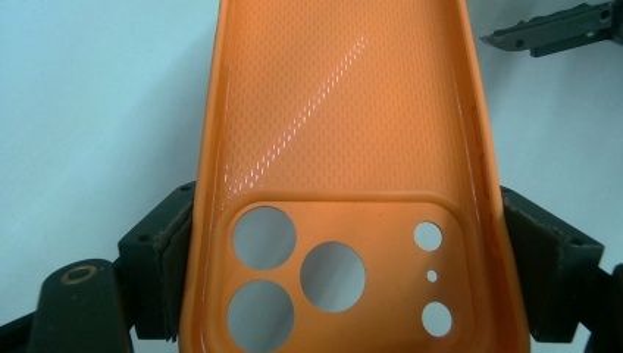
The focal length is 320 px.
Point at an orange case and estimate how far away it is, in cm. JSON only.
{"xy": [347, 134], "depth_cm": 8.6}
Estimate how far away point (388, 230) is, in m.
0.08
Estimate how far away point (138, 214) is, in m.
0.16
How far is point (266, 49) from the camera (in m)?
0.09
